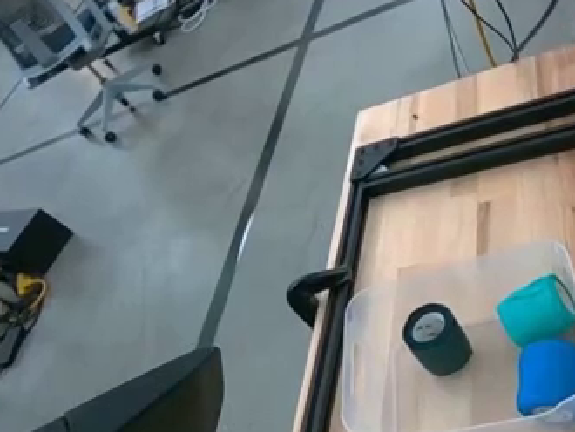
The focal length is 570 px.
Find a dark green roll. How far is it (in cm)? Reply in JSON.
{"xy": [436, 340], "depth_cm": 46.8}
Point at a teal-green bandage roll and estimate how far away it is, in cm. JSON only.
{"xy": [537, 314], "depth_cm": 45.3}
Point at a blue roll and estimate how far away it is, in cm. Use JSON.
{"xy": [553, 359], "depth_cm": 43.0}
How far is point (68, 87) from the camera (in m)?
4.183
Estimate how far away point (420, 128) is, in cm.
73.3
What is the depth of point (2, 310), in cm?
272.8
